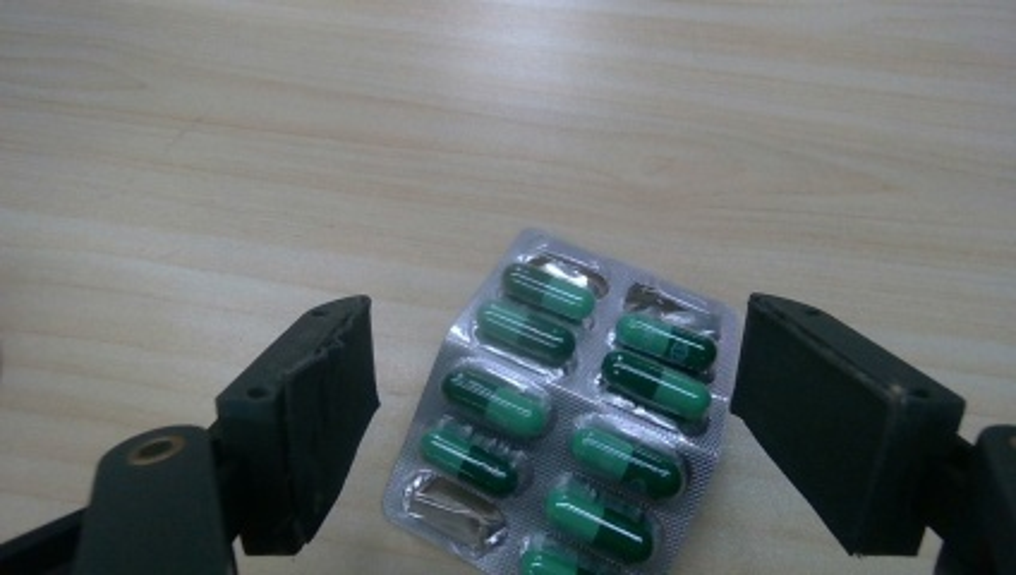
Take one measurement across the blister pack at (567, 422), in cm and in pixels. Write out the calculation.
Real size ≈ 5.6 cm
Opposite edges: (431, 370), (709, 477)
Apparent size = sqrt((709 - 431)^2 + (477 - 370)^2) = 298 px
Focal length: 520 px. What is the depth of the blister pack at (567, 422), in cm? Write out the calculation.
Depth = focal length * real size / apparent size = 520 * 5.6 / 298 = 9.8 cm
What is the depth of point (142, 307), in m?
0.13
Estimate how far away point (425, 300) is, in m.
0.13
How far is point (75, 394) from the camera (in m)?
0.12
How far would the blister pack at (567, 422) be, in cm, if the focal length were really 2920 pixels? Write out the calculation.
Depth = focal length * real size / apparent size = 2920 * 5.6 / 298 = 54.9 cm
